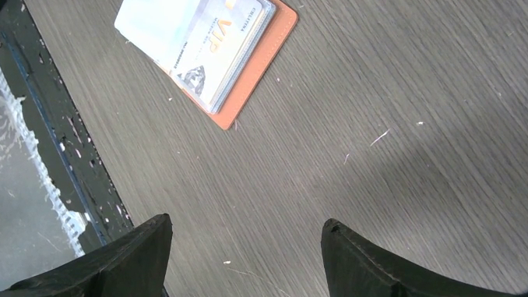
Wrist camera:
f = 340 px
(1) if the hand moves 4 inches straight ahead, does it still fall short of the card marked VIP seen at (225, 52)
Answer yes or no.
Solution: Yes
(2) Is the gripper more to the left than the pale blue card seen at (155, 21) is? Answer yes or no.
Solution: No
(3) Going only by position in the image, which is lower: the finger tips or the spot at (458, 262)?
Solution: The spot at (458, 262)
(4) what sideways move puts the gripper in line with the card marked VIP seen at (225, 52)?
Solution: Left: 1.6 centimetres
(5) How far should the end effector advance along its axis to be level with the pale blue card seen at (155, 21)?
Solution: 21.1 centimetres
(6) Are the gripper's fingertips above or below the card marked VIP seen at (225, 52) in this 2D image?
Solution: Below
